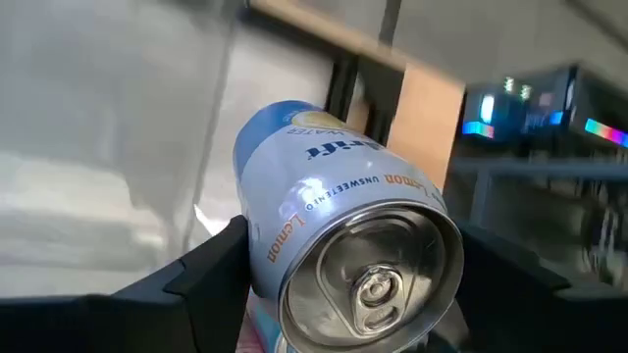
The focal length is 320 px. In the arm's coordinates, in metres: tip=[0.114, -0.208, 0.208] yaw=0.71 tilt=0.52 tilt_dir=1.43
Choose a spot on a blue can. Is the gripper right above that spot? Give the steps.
Blue can: at (339, 246)
Where the gripper would land: (350, 230)
Error right in the picture: about -0.014 m
Error up in the picture: about 0.000 m
Picture right, in the arm's axes = (cos(yaw), sin(yaw)) = (cos(0.71), sin(0.71)) = (0.758, 0.652)
Picture up, in the arm's axes = (-sin(yaw), cos(yaw)) = (-0.652, 0.758)
Move = error right * picture right + error up * picture up = -0.014 * (0.758, 0.652) + 0.000 * (-0.652, 0.758) = (-0.011, -0.009) m
Target = tip + move = (0.114, -0.208) + (-0.011, -0.009) = (0.103, -0.217) m
Length of the move = sqrt((-0.011)^2 + (-0.009)^2) = 0.014 m
Lined up (within 0.02 m)? 0.014 < 0.02, so yes
